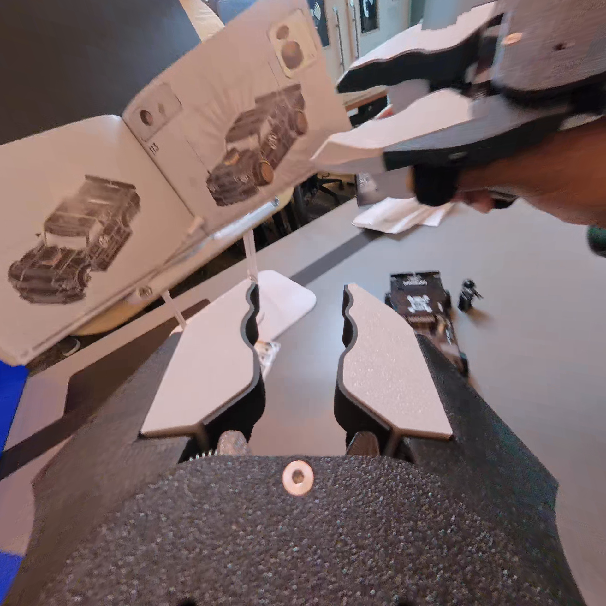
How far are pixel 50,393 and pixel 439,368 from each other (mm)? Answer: approx 573 millimeters
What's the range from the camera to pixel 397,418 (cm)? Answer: I'd estimate 6.4 centimeters.
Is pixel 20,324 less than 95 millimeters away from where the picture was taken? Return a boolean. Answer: False
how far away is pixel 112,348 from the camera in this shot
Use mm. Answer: 458 millimeters or so.
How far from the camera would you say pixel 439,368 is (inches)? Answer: Maybe 3.1 inches.
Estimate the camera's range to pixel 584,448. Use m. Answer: Estimated at 0.202 meters.
